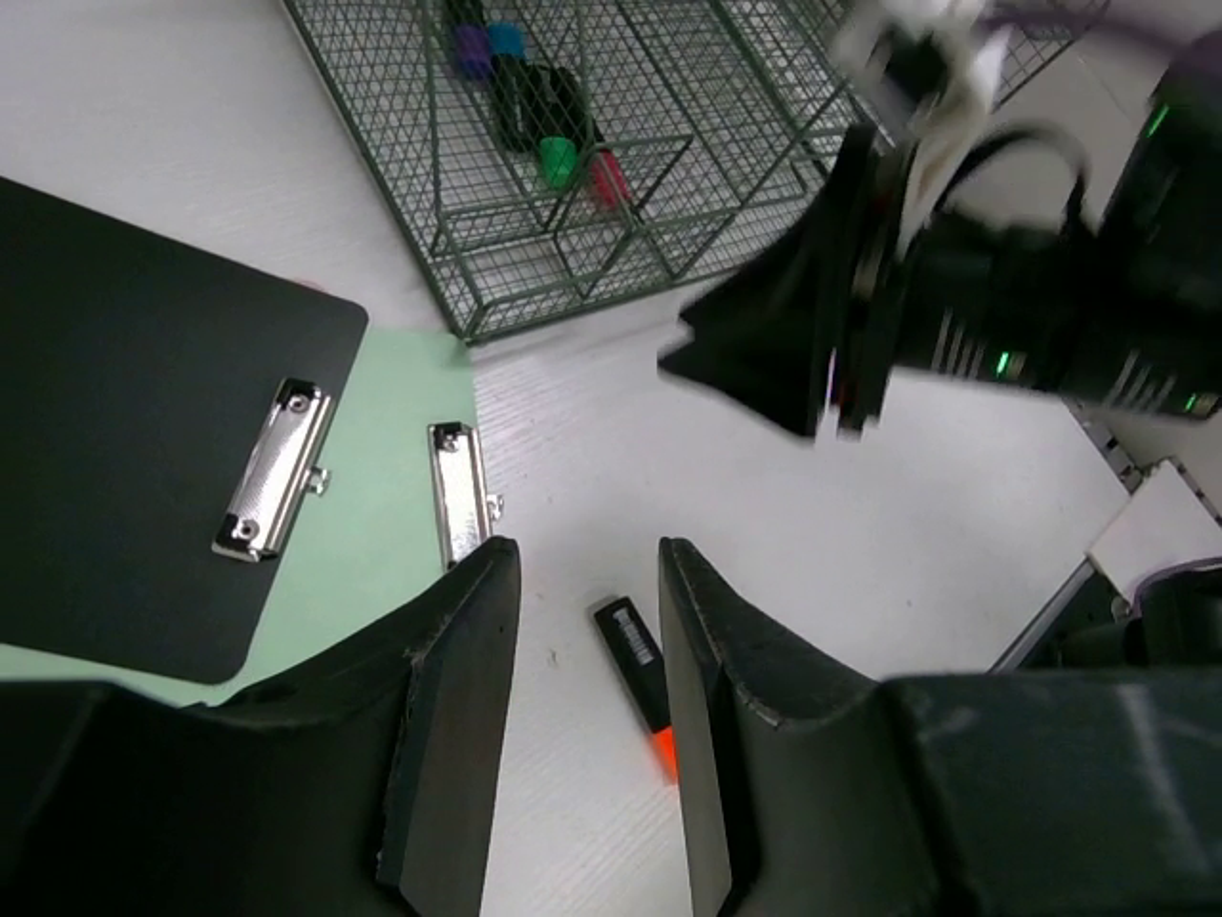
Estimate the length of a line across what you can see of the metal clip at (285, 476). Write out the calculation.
Actual size ≈ 9.6 cm
Edge pixels: (249, 560), (322, 392)
Size in pixels = √((322 − 249)² + (560 − 392)²) = 183 px
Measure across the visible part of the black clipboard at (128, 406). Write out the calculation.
Actual size ≈ 21.6 cm
Edge pixels: (43, 647), (186, 244)
Size in pixels = √((186 − 43)² + (647 − 244)²) = 428 px
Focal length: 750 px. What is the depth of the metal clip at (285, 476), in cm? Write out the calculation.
Distance from the camera = focal length × actual size / size in pixels = 750 × 9.6 / 183 = 39.3 cm
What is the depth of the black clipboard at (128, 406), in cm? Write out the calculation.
Distance from the camera = focal length × actual size / size in pixels = 750 × 21.6 / 428 = 37.9 cm
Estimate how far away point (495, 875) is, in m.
0.355
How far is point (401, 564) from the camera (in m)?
0.390
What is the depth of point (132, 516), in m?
0.346
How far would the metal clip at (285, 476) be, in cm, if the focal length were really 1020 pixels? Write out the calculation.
Distance from the camera = focal length × actual size / size in pixels = 1020 × 9.6 / 183 = 53.5 cm
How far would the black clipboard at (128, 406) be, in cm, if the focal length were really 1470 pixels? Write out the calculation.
Distance from the camera = focal length × actual size / size in pixels = 1470 × 21.6 / 428 = 74.2 cm
